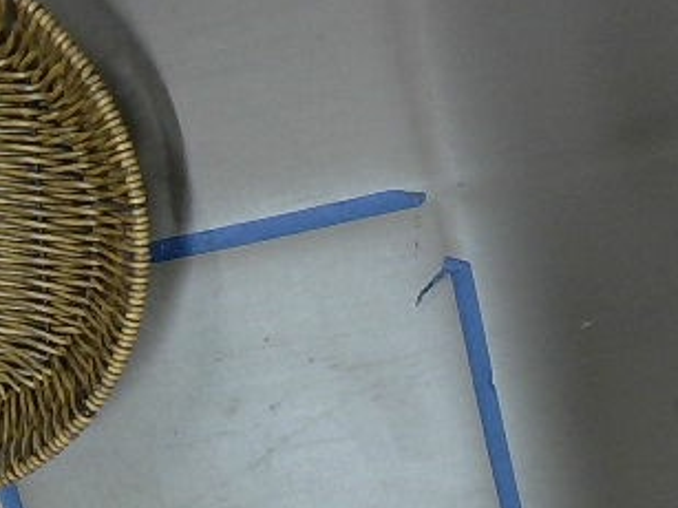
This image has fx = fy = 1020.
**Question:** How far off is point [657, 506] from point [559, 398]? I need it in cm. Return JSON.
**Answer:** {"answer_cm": 7.0}

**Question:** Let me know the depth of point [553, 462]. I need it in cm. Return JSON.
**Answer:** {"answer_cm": 46.6}

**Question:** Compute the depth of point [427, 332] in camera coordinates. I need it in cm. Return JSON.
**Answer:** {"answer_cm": 46.6}

